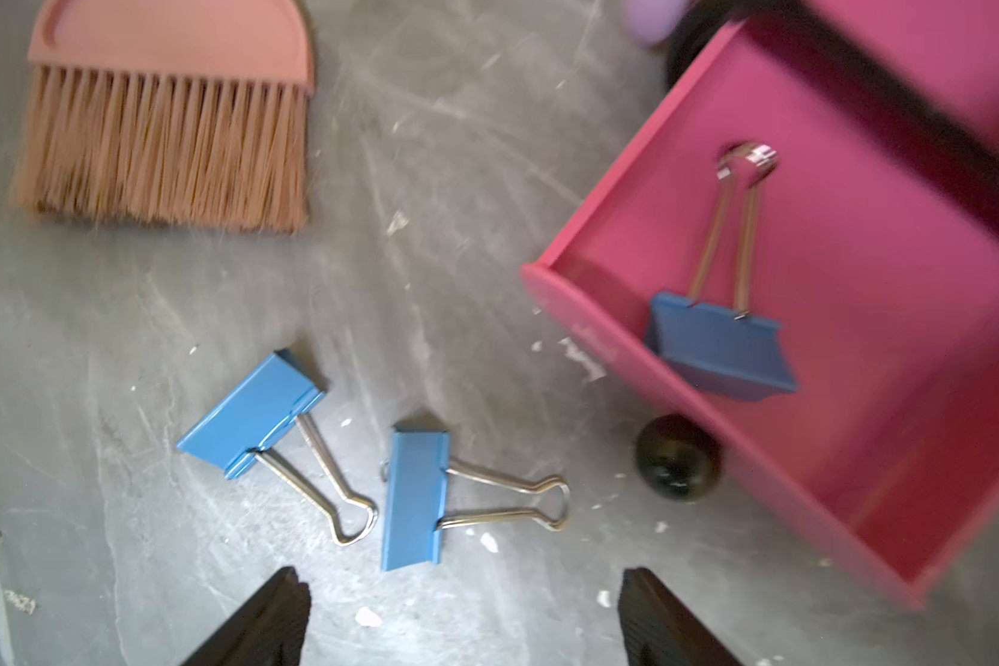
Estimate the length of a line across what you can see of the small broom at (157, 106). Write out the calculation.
Real size: about 11.9 cm
Edge pixels: (29, 100), (306, 115)
Size in the image = sqrt((306 - 29)^2 + (115 - 100)^2) = 277 px
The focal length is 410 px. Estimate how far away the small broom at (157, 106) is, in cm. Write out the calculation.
Depth = focal length * real size / size in the image = 410 * 11.9 / 277 = 17.6 cm
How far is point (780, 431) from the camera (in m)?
0.172
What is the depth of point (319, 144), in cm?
18.5
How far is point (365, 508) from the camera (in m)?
0.178
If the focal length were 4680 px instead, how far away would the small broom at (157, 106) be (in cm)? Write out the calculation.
Depth = focal length * real size / size in the image = 4680 * 11.9 / 277 = 201.1 cm
